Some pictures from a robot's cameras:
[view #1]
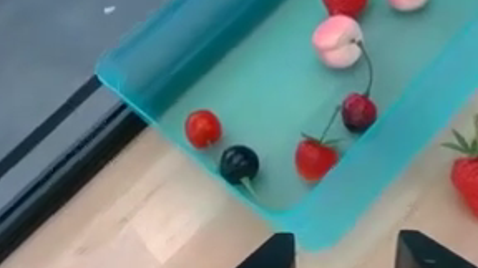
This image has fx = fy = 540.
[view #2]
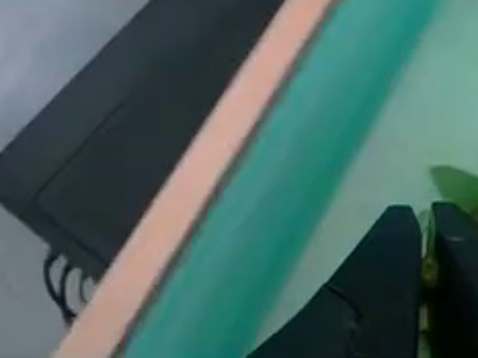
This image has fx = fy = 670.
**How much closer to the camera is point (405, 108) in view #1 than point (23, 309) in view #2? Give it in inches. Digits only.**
30.7

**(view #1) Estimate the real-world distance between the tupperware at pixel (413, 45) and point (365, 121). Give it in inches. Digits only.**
2.9

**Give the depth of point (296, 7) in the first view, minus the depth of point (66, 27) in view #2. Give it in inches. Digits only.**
-30.6

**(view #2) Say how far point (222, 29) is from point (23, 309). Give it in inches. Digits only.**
24.5

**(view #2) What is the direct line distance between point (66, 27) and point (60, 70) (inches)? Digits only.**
3.3

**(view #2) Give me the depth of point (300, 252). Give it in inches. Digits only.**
6.7

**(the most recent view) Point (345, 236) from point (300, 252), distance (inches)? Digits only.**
0.5

